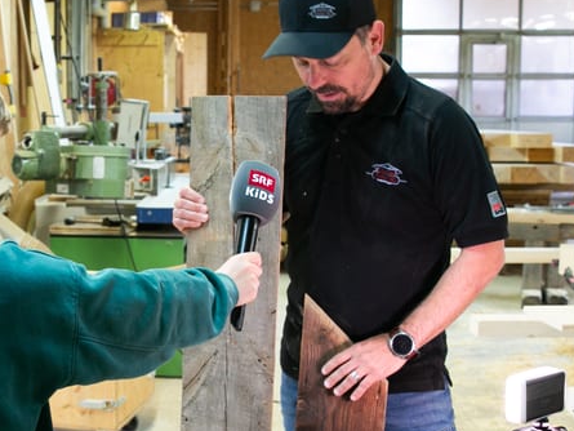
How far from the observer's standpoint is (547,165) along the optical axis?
713 cm

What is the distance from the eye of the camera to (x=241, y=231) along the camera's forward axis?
5.07 feet

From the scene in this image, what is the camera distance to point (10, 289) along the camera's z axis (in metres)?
1.04

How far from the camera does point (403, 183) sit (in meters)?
1.93

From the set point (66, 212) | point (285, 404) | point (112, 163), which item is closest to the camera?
point (285, 404)

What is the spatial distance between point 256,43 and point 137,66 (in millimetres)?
5133

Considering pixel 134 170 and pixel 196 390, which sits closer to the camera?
pixel 196 390

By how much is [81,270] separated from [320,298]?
37.9 inches

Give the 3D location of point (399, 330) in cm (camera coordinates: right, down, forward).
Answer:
(22, 23, 187)

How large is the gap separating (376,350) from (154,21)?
6386 millimetres

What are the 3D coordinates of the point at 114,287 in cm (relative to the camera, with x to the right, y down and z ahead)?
(-20, 8, 112)

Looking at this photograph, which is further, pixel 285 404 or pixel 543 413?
pixel 285 404

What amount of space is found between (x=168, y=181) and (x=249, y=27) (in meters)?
7.68

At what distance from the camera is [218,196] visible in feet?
5.93

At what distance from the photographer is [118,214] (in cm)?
507

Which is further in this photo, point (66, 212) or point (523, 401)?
point (66, 212)

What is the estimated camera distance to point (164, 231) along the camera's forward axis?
4909 millimetres

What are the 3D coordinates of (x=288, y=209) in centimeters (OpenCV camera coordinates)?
(0, -1, 207)

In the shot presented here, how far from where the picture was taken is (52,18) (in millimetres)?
6844

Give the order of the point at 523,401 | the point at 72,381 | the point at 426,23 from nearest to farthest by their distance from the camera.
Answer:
the point at 72,381
the point at 523,401
the point at 426,23

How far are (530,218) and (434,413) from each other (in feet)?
16.0

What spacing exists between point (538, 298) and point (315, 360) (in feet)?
17.9

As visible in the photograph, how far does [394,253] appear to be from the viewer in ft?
6.42
